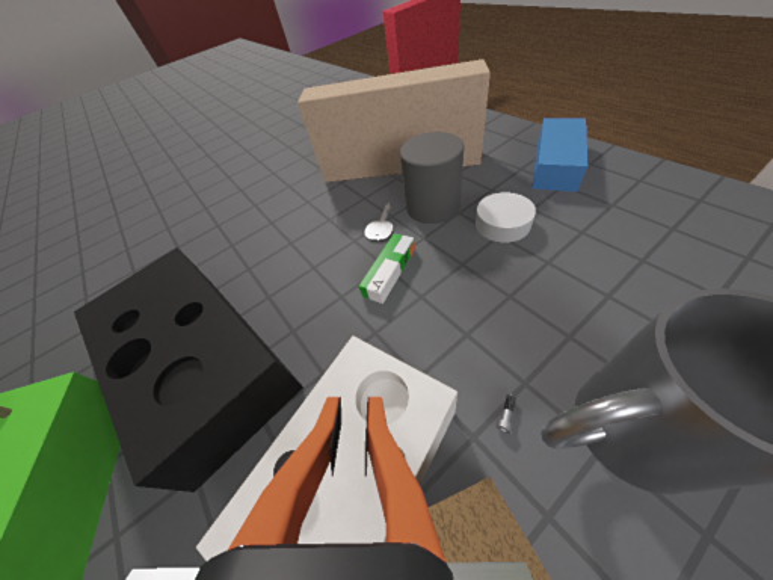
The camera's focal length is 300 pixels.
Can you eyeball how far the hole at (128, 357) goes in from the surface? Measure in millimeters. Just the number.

19

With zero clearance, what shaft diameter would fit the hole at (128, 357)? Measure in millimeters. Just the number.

30

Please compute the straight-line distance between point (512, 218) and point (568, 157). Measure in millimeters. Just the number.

97

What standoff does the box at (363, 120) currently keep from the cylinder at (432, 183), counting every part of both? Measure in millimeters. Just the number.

42

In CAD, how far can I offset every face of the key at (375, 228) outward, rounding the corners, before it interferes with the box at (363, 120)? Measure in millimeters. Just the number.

60

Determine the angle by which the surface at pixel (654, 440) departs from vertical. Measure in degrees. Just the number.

0

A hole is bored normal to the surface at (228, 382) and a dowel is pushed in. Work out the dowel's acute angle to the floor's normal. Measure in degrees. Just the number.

0

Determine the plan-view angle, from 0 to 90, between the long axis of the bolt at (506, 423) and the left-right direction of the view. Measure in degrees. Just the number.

64

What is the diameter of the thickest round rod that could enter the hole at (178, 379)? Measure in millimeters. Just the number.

32

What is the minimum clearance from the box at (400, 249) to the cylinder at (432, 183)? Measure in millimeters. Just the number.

37

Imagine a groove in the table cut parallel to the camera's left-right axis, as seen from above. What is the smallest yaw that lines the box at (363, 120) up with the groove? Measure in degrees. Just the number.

2

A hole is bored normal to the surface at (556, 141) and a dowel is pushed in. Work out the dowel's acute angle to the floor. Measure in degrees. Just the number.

90

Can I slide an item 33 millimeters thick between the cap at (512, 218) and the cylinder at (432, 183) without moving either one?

No

